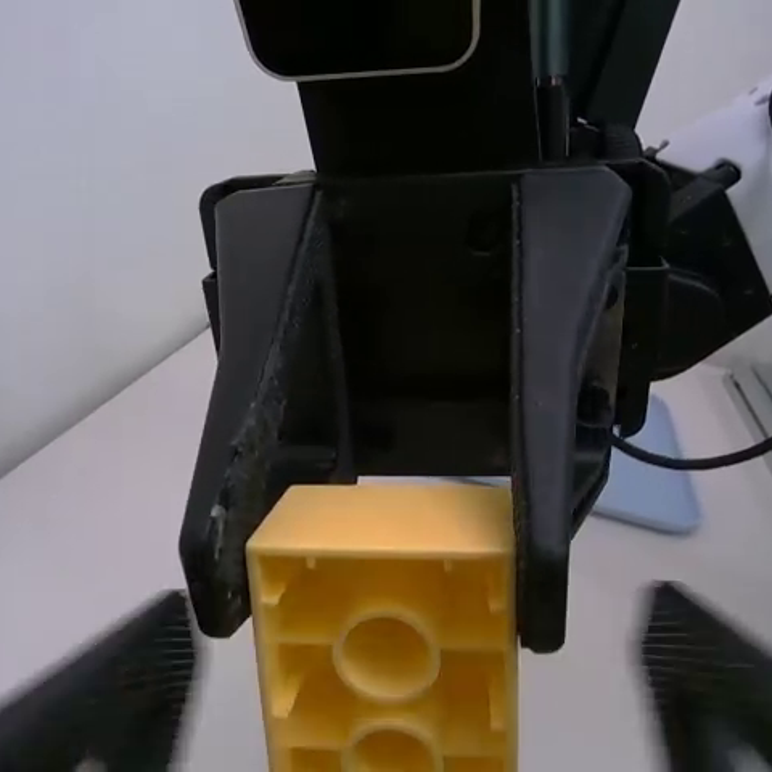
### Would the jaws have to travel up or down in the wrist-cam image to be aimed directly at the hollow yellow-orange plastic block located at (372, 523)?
up

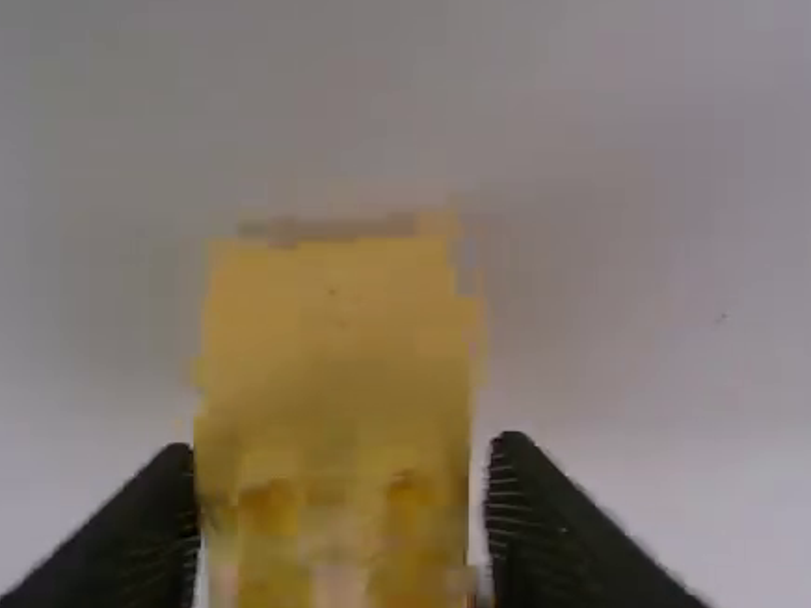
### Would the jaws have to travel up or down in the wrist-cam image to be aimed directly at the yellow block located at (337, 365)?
up

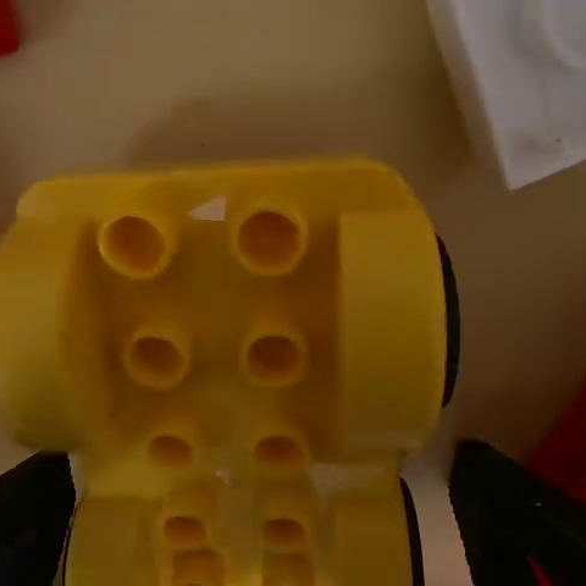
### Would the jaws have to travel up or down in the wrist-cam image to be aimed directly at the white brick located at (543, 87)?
up

